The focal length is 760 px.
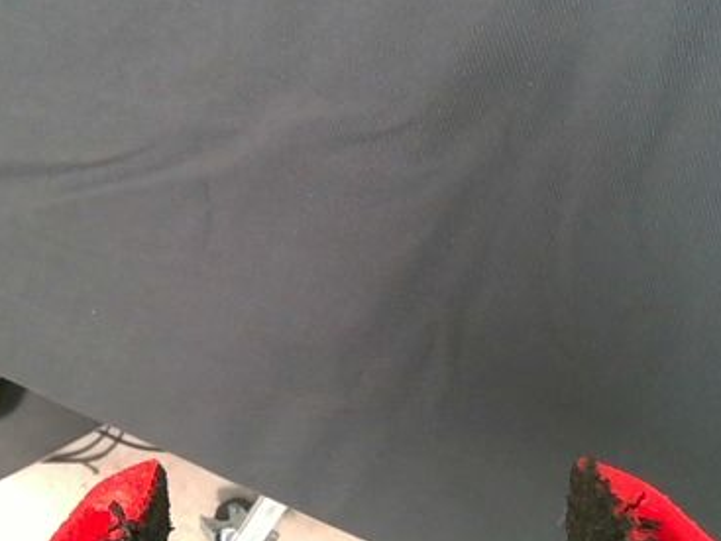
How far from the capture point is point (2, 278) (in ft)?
0.76

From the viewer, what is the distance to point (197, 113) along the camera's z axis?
0.700ft

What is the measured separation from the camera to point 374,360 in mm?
247

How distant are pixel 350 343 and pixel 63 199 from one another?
9.9 cm

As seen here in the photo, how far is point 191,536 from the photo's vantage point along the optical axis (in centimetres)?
141.0

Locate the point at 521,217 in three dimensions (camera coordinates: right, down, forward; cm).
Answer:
(4.7, -1.5, 22.8)

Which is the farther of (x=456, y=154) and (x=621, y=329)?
(x=621, y=329)

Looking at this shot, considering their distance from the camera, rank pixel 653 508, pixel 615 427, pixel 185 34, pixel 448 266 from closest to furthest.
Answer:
pixel 653 508
pixel 185 34
pixel 448 266
pixel 615 427

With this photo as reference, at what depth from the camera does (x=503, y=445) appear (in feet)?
0.86

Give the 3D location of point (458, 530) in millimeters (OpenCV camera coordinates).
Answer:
(36, 95, 276)

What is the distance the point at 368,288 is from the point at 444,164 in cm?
4.5

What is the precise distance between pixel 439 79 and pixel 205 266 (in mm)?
88

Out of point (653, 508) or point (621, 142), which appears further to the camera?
point (621, 142)

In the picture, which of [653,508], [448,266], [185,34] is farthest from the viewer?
[448,266]

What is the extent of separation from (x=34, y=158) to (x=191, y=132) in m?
0.05

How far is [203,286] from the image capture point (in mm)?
235

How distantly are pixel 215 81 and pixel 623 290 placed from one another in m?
0.14

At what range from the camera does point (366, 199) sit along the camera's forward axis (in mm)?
225

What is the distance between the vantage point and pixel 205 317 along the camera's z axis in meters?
0.24

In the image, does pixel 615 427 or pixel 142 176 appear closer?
pixel 142 176

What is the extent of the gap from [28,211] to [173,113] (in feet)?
0.18

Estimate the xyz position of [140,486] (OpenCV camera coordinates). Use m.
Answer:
(-0.024, 0.024, 0.081)

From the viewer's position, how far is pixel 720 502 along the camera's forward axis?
0.27 metres
